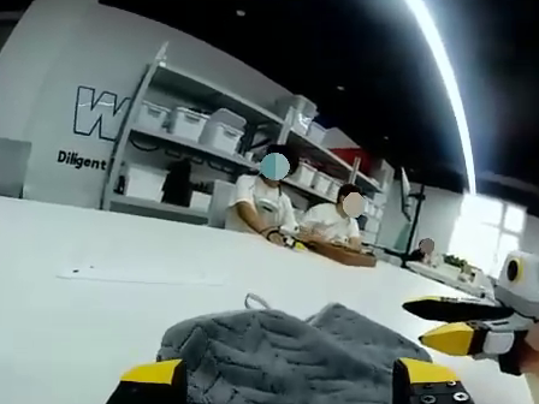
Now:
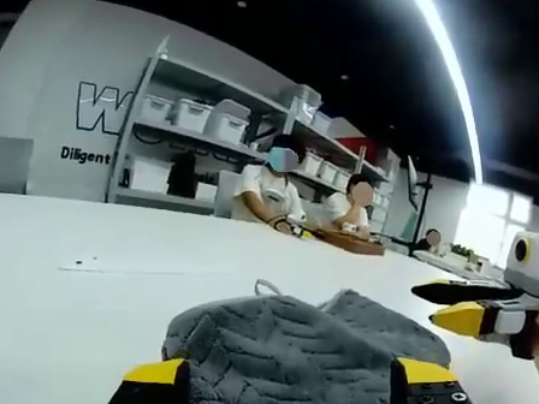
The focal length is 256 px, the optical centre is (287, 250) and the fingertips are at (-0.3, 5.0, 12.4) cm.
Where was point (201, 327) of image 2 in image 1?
[193, 338]
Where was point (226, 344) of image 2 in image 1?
[217, 355]
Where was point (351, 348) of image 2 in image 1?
[335, 360]
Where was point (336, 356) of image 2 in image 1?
[320, 367]
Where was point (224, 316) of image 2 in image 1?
[215, 329]
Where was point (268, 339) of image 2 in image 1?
[256, 351]
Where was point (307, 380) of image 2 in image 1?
[291, 389]
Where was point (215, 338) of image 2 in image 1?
[207, 349]
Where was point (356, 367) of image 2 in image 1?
[338, 378]
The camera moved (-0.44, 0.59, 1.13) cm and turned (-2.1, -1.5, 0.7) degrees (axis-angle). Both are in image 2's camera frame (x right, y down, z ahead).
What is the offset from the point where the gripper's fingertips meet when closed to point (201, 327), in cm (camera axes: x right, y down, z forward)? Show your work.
Same point in image 1: (193, 338)
Lens distortion: too large to triangulate
Depth ≈ 15.0 cm
Right of the camera ≈ -5.4 cm
Down from the camera ≈ 4.9 cm
Offset = (right, down, depth) - fingertips = (-5.4, 4.9, 15.0) - (-0.3, 5.0, 12.4) = (-5.1, -0.1, 2.6) cm
Would closing now pinch that exact spot? no
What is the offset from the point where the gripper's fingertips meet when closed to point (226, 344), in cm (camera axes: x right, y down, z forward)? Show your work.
Same point in image 1: (217, 355)
Lens distortion: too large to triangulate
Depth ≈ 14.7 cm
Right of the camera ≈ -3.7 cm
Down from the camera ≈ 5.8 cm
Offset = (right, down, depth) - fingertips = (-3.7, 5.8, 14.7) - (-0.3, 5.0, 12.4) = (-3.4, 0.8, 2.3) cm
Would closing now pinch that exact spot? no
